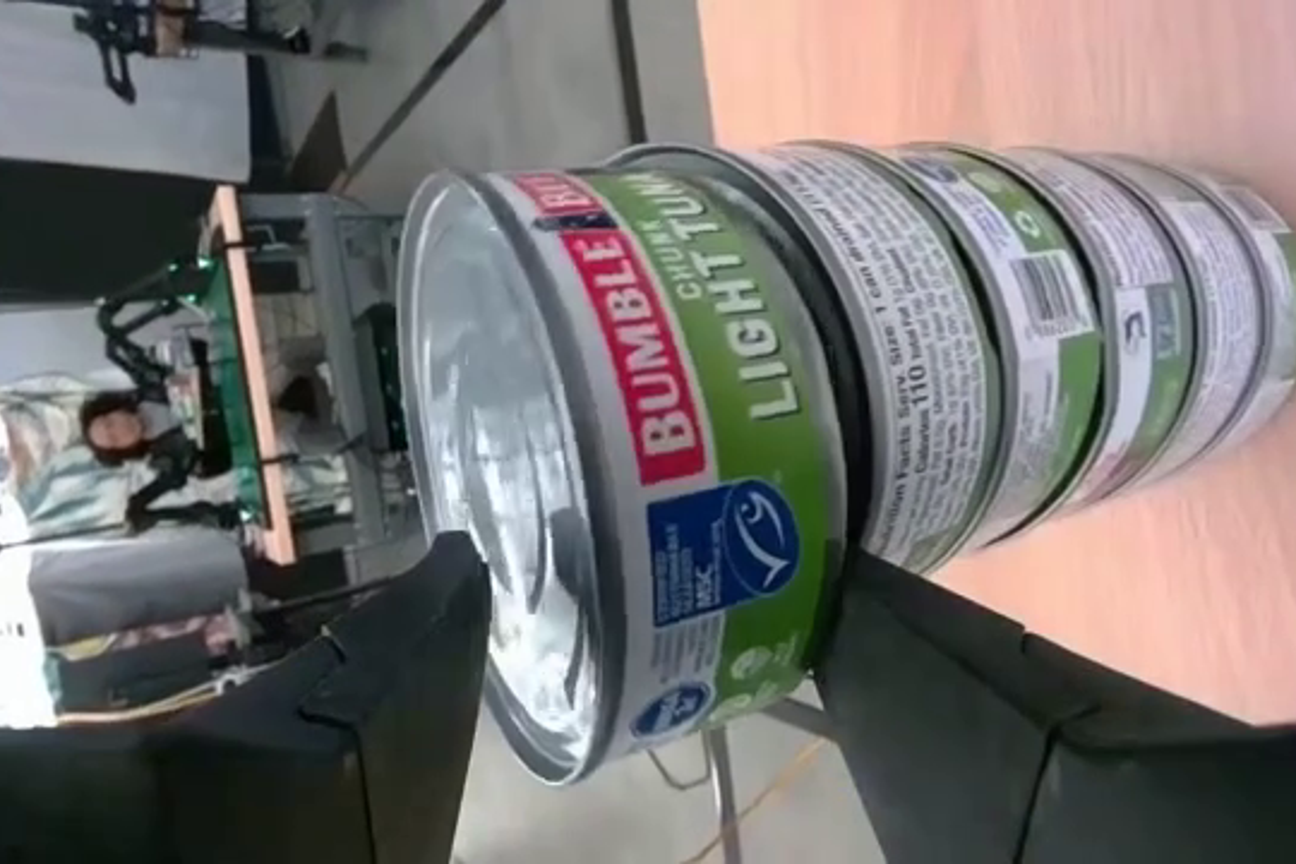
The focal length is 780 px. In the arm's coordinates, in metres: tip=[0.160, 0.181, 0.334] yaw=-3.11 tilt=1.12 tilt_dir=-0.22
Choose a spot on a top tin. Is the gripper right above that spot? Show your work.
Top tin: pixel (622, 457)
Where the gripper would land: (643, 575)
Error right in the image: about 0.020 m (measured parallel to the ground, though from here the point appears left of the landing spot)
Error up in the image: about 0.020 m
Image right, in the arm's axes = (cos(yaw), sin(yaw)) = (cos(-3.11), sin(-3.11)) = (-1.000, -0.032)
Image up, in the arm's axes = (-sin(yaw), cos(yaw)) = (0.032, -1.000)
Move = error right * image right + error up * image up = 0.020 * (-1.000, -0.032) + 0.020 * (0.032, -1.000) = (-0.019, -0.021) m
Goal = tip + move = (0.160, 0.181) + (-0.019, -0.021) = (0.141, 0.160) m
Length of the move = sqrt((-0.019)^2 + (-0.021)^2) = 0.028 m
Lined up (within 0.02 m)? 0.028 >= 0.02, so no
